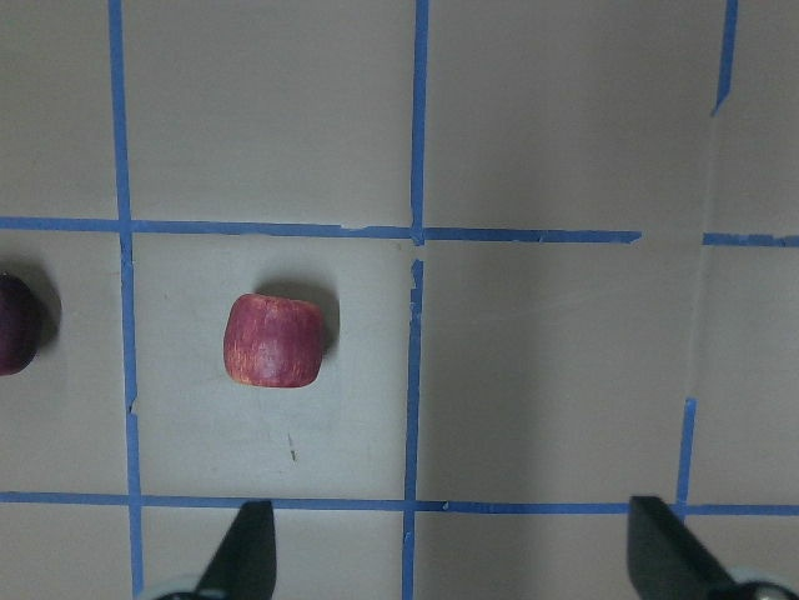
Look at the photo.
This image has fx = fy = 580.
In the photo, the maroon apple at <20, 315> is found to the left of the gripper.
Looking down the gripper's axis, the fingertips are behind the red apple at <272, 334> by 26.8 centimetres.
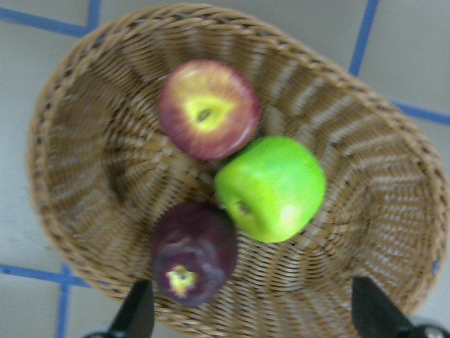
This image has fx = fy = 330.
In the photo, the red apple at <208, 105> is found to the left of the gripper.
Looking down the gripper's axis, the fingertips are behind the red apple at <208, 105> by 7.4 centimetres.
